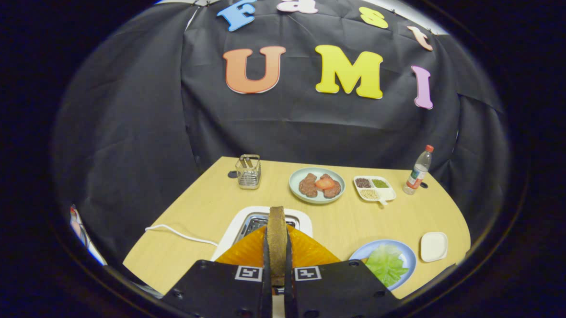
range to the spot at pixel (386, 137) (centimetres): 71
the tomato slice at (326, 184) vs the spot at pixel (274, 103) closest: tomato slice at (326, 184)
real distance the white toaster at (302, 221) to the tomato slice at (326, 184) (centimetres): 34
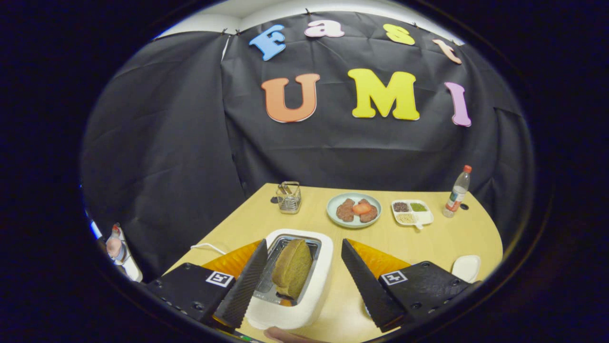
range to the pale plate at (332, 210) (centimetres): 56
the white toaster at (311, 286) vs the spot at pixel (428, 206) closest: white toaster at (311, 286)
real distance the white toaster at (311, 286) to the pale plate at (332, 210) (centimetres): 42
